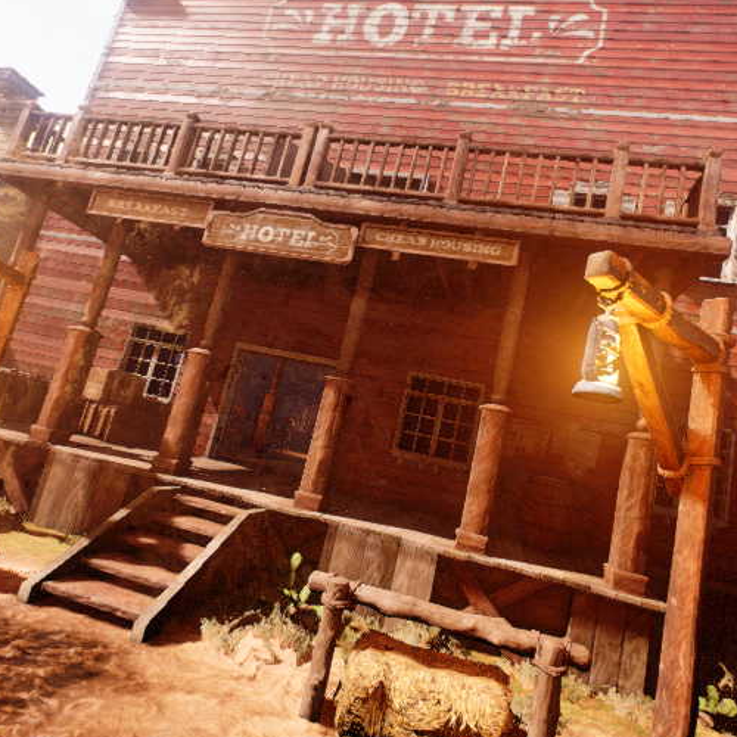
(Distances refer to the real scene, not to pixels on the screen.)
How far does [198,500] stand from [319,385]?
16151mm

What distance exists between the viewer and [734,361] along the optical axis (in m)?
7.29

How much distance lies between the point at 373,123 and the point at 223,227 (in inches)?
211

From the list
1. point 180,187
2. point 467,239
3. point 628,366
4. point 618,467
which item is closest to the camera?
point 628,366

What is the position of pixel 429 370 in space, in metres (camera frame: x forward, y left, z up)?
(8.56, -1.15, -0.05)

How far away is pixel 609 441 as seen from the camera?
24.7ft

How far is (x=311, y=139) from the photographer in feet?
21.1

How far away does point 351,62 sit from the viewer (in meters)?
10.5

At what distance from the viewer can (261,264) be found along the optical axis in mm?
9035

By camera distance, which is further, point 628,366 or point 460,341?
point 460,341

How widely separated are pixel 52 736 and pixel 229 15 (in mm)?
13856

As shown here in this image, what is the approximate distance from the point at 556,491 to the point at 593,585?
183 centimetres

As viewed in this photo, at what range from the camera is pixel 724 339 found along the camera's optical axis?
2998 mm

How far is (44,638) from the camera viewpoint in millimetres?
3747

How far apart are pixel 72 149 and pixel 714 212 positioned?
8.76m

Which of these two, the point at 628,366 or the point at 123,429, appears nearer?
the point at 628,366

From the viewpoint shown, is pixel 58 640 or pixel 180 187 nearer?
pixel 58 640

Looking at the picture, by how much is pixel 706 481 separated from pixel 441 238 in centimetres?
377

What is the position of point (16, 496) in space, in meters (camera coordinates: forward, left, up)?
(6.71, 4.65, -1.71)

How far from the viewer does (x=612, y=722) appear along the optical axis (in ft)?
13.0

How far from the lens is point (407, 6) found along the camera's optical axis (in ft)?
34.2

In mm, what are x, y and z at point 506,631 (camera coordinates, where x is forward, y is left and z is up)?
(3135, -947, -1794)

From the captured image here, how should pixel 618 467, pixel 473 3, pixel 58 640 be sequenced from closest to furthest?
1. pixel 58 640
2. pixel 618 467
3. pixel 473 3
